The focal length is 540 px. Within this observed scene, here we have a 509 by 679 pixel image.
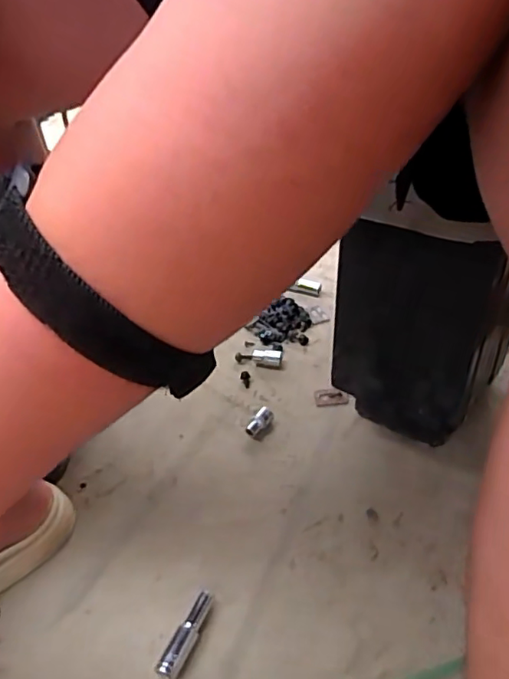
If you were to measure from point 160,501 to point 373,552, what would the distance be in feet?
0.784

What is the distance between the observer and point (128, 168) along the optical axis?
0.162 m

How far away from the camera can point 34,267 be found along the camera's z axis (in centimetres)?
17.6

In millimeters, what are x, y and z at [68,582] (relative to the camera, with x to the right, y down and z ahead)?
(-181, 248, 550)

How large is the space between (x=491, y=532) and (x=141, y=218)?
15.1 centimetres

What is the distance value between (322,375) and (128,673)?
400 millimetres

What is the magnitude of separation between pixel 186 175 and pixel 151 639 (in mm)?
477

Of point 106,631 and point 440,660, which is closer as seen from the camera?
point 440,660

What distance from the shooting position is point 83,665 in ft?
1.603

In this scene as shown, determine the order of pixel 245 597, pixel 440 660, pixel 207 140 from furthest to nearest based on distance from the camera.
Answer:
pixel 245 597 → pixel 440 660 → pixel 207 140

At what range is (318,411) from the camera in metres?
0.687

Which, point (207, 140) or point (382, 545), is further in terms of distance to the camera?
point (382, 545)

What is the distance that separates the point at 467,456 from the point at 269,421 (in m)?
0.245

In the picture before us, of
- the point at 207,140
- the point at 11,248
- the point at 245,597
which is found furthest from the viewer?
the point at 245,597

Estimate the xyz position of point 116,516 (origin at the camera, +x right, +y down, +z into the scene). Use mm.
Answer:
(-144, 197, 597)

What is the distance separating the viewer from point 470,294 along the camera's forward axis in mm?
491

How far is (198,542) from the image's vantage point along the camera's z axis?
56.1 cm

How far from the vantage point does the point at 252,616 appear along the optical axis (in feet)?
1.619

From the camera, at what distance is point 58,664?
19.37 inches

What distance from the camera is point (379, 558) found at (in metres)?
0.521

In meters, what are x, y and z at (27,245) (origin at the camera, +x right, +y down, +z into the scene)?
(-0.066, -0.026, 0.178)

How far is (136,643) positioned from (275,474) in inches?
8.74
